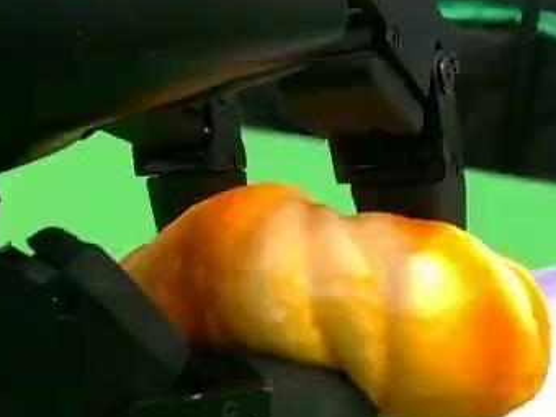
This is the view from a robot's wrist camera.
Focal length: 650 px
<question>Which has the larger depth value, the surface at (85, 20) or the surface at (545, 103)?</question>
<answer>The surface at (545, 103).</answer>
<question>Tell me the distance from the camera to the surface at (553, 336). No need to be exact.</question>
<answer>11 in.</answer>
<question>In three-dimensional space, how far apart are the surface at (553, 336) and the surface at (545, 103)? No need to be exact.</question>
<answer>28 in.</answer>
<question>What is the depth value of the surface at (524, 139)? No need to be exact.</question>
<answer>36 in.</answer>
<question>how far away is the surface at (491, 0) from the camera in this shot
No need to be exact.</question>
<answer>41 in.</answer>
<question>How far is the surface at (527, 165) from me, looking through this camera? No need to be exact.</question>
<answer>37 in.</answer>
